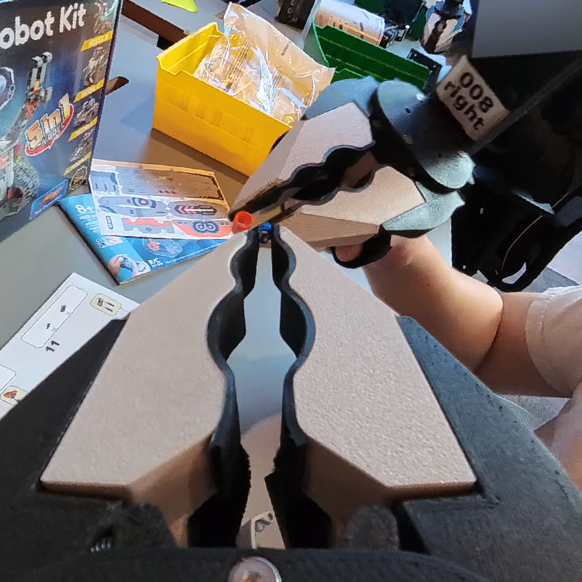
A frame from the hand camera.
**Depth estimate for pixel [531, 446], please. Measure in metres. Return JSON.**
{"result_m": 0.073}

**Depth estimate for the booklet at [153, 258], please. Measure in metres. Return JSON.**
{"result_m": 0.468}

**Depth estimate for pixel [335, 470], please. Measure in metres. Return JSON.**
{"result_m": 0.069}

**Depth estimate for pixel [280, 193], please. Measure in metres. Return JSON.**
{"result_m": 0.187}

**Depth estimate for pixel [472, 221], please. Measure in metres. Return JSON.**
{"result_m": 1.255}

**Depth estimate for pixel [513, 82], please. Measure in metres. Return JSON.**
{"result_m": 0.224}

